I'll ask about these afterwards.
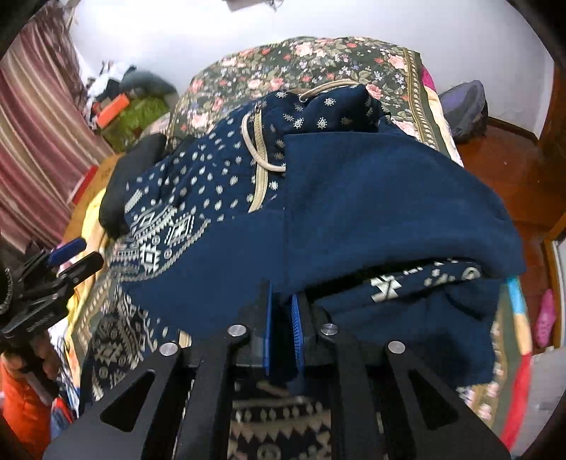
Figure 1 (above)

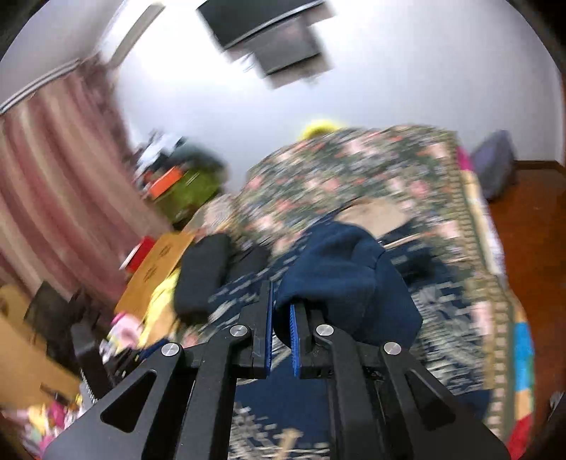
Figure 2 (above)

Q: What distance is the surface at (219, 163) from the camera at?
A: 1.734 m
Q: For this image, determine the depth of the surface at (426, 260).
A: 0.222 m
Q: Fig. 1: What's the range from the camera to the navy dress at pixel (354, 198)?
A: 0.140 m
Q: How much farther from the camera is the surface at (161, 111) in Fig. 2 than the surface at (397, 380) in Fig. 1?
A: 1.485 m
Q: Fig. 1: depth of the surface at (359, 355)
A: 0.061 m
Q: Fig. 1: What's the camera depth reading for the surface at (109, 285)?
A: 0.375 m
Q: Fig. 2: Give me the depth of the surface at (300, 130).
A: 1.366 m
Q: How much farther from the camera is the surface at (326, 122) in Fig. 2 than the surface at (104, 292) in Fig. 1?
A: 0.888 m
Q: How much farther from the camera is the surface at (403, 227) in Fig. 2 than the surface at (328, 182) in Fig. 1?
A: 0.144 m
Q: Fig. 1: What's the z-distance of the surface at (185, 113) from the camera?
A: 0.512 m
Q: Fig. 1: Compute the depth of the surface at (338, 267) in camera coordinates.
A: 0.116 m
